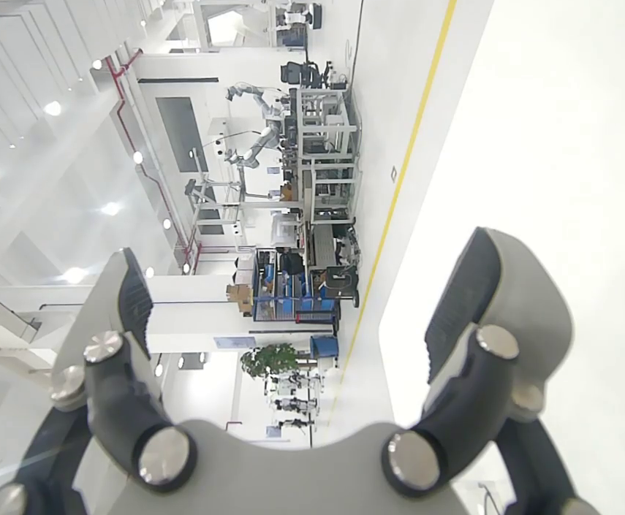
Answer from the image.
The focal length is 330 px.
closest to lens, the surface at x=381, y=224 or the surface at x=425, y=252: The surface at x=425, y=252.
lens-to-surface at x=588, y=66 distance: 0.28m.
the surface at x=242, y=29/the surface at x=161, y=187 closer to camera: The surface at x=242, y=29.
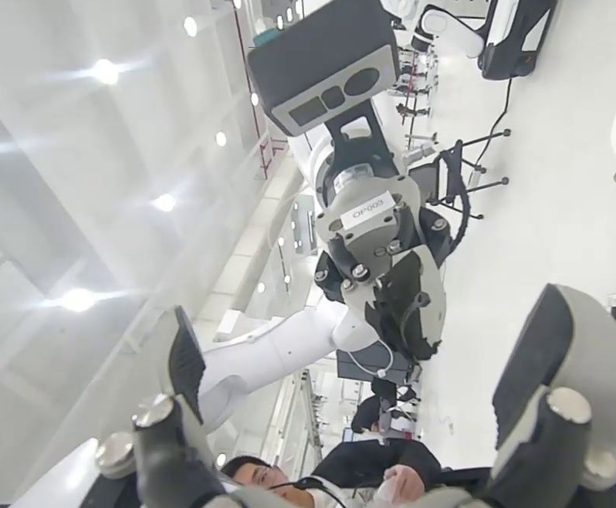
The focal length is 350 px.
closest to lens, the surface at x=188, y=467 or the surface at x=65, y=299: The surface at x=188, y=467.
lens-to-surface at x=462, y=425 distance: 2.67m.
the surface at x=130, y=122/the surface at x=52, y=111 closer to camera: The surface at x=52, y=111.
